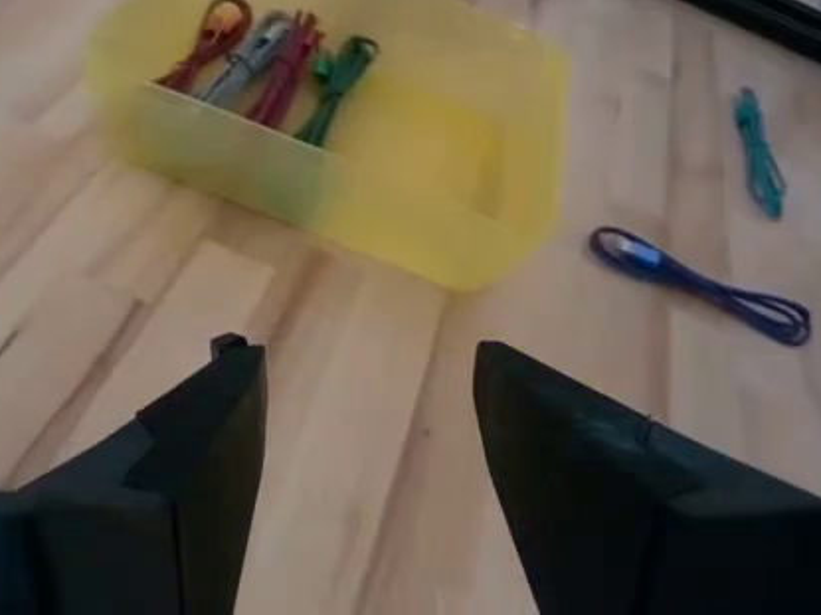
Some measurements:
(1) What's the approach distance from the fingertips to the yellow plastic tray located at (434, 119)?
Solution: I'd say 36.7 cm.
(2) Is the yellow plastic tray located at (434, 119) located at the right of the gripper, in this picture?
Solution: Yes
